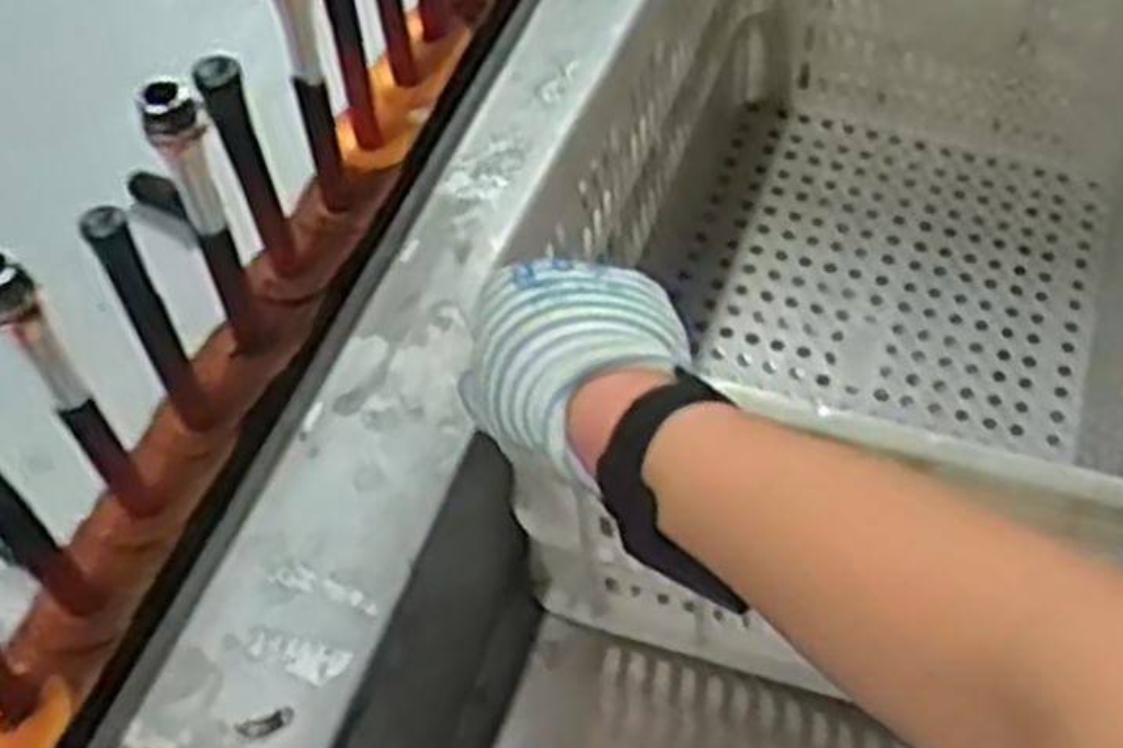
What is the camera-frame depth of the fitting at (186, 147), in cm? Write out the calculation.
Opposite edges: (151, 81), (219, 233)
True size across the view ≈ 7.4 cm
Size in pixels = √((219 - 151)² + (233 - 81)²) = 167 px
Focal length ≈ 1250 px
Depth = focal length · true size / size in pixels = 1250 · 7.4 / 167 = 55.4 cm
